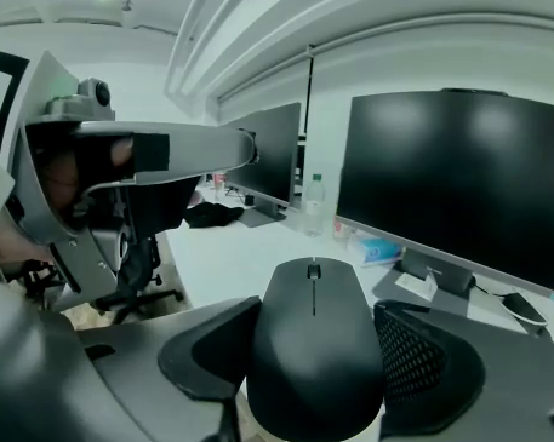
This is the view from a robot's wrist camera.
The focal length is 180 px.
Depth of point (301,230) from the viewer? around 678 mm
Depth of point (196,240) from the viewer? around 605 mm
Depth of point (428,216) from the viewer? around 266 mm
Depth of point (240,177) from the viewer? around 813 mm
